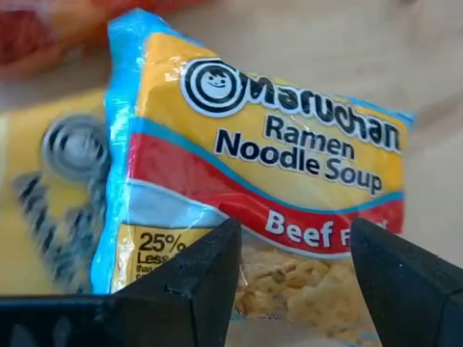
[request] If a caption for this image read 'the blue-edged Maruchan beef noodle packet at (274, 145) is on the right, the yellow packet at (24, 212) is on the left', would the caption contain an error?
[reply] no
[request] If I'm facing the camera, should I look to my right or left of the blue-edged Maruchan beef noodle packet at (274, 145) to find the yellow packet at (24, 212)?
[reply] right
